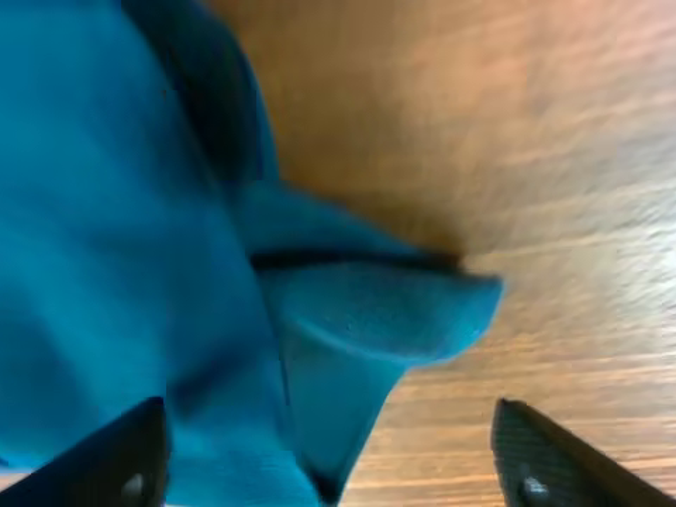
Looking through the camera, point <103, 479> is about 7cm away.
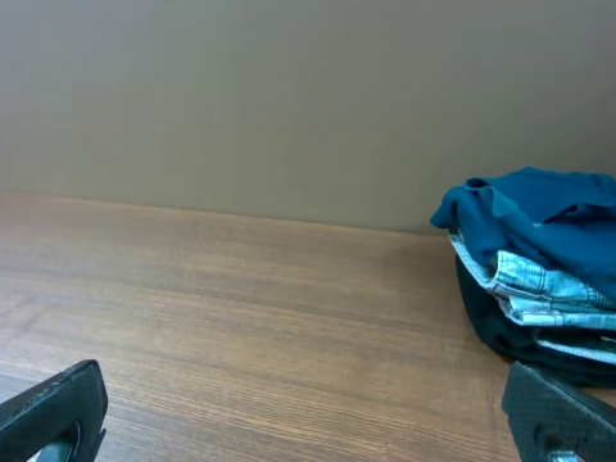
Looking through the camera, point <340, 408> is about 32cm away.
